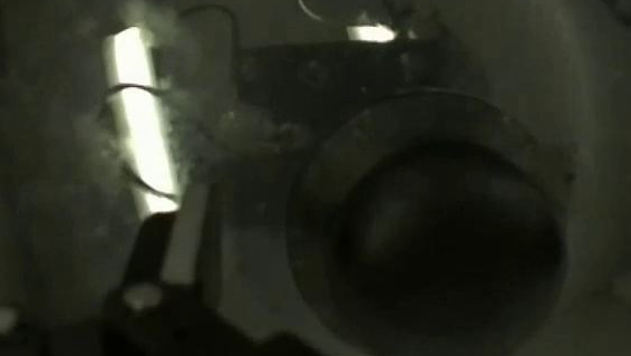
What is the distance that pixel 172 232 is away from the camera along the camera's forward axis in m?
0.139

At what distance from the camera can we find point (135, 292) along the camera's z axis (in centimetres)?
11.6

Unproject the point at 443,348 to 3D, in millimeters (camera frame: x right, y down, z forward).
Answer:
(24, 32, 159)

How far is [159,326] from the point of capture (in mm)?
111

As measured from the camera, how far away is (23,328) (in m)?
0.108

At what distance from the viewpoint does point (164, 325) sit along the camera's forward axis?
111 mm

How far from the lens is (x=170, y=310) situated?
0.114m

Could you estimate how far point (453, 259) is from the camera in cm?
15.4

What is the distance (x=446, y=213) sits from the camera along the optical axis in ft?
0.500

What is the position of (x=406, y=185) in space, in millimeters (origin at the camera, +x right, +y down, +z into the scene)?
(17, 1, 154)

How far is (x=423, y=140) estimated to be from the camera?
6.41 inches

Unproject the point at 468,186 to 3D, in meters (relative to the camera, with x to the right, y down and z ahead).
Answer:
(0.028, 0.002, 0.153)
